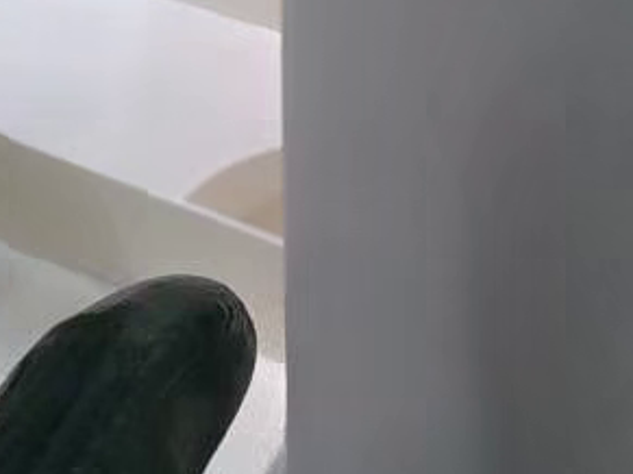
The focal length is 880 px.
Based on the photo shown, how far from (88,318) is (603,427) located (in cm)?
4.5

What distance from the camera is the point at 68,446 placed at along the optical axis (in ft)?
0.22

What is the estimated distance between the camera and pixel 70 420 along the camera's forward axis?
0.07m

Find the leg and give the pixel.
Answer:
(601, 138)

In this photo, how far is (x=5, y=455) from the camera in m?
0.07

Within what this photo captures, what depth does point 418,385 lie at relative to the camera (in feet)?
0.22

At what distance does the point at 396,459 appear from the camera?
72 mm

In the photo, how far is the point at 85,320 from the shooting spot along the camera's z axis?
0.08 m

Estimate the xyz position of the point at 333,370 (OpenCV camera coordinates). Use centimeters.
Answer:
(0.2, 1.1, 7.5)

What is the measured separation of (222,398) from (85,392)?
16mm

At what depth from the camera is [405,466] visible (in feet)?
0.23

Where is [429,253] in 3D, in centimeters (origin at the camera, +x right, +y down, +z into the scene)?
(0.8, 0.1, 6.1)

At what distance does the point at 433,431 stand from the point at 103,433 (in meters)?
0.03

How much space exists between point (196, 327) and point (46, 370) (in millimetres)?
14

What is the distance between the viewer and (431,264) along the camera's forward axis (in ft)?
0.20
